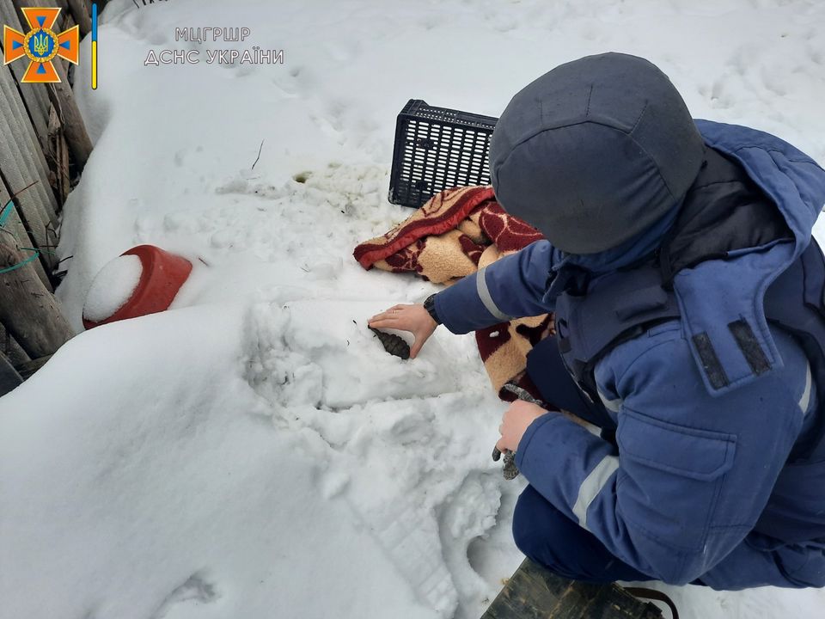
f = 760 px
### Camera distance of the black plastic crate? Reply in plain English.
Maybe 209 cm.

### how wide the black plastic crate is? Reply in plain English.
Close to 34 cm.

### Give me the depth of the red and beige patterned blanket. Reply in plain English.
It's roughly 190 cm from the lens.

